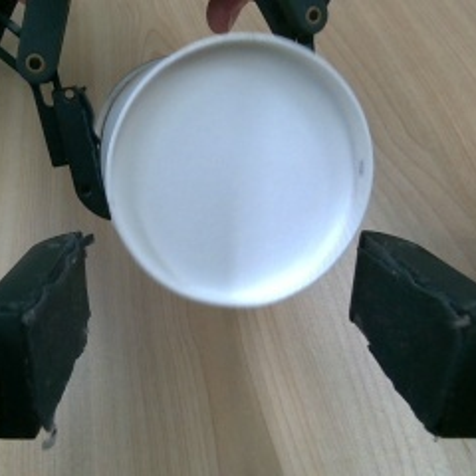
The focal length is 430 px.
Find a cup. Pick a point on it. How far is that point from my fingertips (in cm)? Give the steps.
Where the fingertips would meet: at (219, 262), depth ≈ 11.2 cm
Cup: at (237, 149), depth ≈ 11.5 cm
Ahead = object depth - fingertip depth = 11.5 - 11.2 = 0.3 cm
Right of the fingertips ≈ 0.5 cm
Down from the fingertips ≈ -3.0 cm
Total distance = sqrt(ahead^2 + right^2 + down^2) = sqrt(0.3^2 + 0.5^2 + (-3.0)^2) = 3.1 cm
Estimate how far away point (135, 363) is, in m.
0.196
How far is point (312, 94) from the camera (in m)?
0.112
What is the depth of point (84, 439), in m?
0.182
